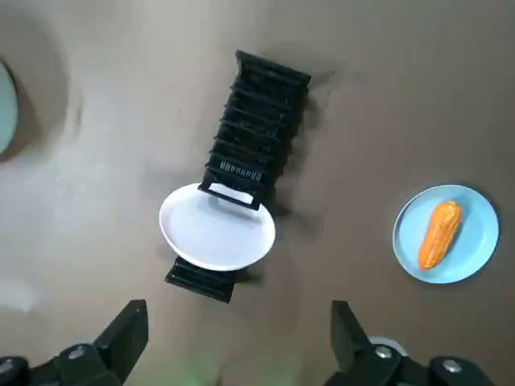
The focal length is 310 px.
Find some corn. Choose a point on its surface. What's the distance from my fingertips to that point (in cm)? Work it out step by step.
Where the fingertips would meet: pixel (241, 303), depth: about 15.6 cm
Corn: pixel (440, 232), depth: about 53.8 cm
Ahead = object depth - fingertip depth = 53.8 - 15.6 = 38.2 cm
Right of the fingertips: about 32.5 cm
Down from the fingertips: about 1.2 cm
Distance = sqrt(ahead^2 + right^2 + down^2) = sqrt(38.2^2 + 32.5^2 + 1.2^2) = 50.2 cm
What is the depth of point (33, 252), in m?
0.626
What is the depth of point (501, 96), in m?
0.526
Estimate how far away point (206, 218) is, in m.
0.531
